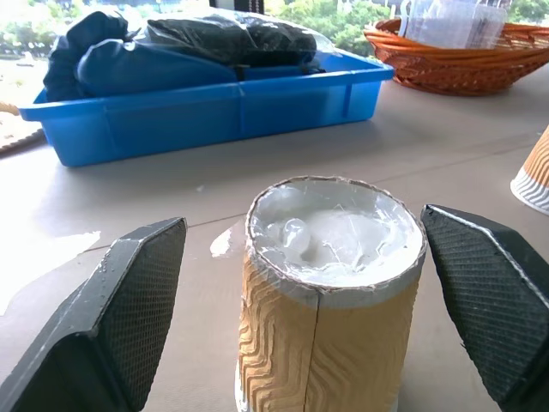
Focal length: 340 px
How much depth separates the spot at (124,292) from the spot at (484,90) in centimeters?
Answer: The depth of the spot at (484,90) exceeds that of the spot at (124,292) by 40.8 cm.
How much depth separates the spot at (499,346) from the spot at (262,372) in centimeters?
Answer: The depth of the spot at (262,372) exceeds that of the spot at (499,346) by 3.4 cm.
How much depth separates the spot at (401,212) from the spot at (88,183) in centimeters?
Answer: The depth of the spot at (88,183) exceeds that of the spot at (401,212) by 18.0 cm.
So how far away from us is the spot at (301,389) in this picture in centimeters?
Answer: The distance between the lens and the spot at (301,389) is 9.5 cm.
